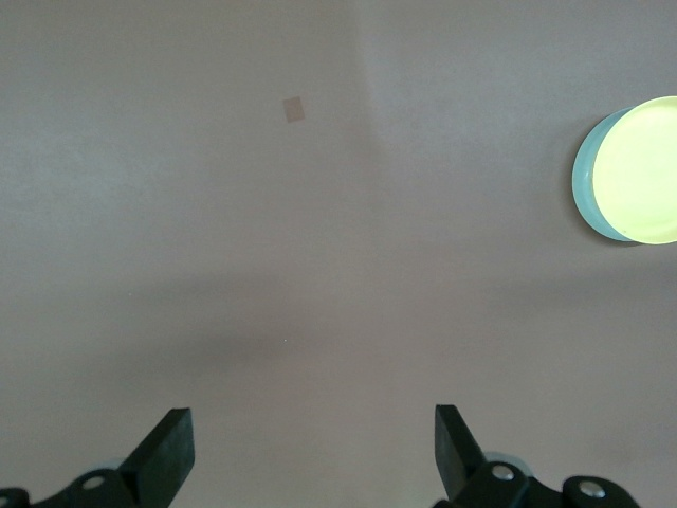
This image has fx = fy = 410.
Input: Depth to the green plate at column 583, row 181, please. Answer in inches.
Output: ~21.2in
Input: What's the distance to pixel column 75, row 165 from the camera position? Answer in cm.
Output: ~54.6cm
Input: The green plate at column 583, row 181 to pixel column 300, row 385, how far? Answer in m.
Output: ~0.482m
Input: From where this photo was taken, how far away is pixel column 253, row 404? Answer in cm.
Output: ~61.1cm
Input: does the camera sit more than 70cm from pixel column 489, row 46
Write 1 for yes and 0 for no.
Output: 0
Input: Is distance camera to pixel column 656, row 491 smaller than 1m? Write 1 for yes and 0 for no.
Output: 1
